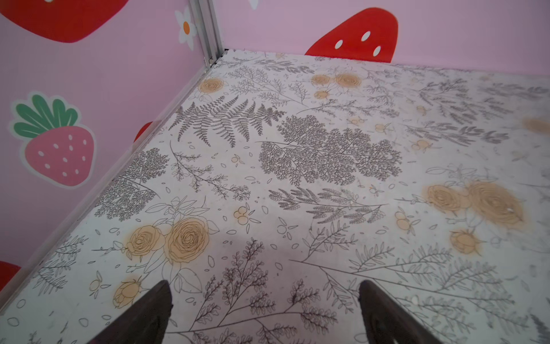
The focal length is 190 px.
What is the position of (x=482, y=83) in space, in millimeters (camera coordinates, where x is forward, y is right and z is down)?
(262, 290, -119)

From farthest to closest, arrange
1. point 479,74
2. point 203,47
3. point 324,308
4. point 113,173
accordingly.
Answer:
point 203,47
point 479,74
point 113,173
point 324,308

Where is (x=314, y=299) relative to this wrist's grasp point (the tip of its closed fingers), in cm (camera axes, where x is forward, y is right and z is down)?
(4.5, 3.4, 3.3)

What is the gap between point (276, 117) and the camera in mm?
254

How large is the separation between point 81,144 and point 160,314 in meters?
0.256

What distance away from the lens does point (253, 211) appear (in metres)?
0.182

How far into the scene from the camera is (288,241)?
0.164 m

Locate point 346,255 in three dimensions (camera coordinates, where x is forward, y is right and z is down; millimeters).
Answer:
(154, 62, 59)

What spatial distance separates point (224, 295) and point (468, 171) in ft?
0.814

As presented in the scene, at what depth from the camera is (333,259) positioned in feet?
0.504

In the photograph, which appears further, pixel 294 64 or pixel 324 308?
pixel 294 64

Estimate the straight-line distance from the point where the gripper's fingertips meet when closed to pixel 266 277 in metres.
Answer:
0.060

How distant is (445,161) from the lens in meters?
0.196

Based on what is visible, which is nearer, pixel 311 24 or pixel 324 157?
pixel 324 157

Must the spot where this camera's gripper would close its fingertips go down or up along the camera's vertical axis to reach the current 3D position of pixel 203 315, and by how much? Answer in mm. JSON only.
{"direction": "down", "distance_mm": 43}

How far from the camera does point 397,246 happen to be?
0.509ft

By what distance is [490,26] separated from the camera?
271 millimetres

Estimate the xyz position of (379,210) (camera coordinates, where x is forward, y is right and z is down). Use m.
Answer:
(0.173, 0.099, 0.029)

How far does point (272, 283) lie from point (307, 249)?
0.037m

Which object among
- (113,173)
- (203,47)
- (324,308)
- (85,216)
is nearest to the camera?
(324,308)

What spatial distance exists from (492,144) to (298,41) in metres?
0.295

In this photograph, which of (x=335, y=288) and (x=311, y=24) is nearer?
(x=335, y=288)

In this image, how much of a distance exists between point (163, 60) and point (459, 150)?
1.383 feet

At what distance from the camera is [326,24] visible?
30.9 centimetres

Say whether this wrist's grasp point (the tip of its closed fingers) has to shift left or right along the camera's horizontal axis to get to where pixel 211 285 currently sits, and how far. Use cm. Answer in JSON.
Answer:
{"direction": "left", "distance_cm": 4.5}

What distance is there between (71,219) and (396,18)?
0.479 m

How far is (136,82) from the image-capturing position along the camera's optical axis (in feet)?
0.931
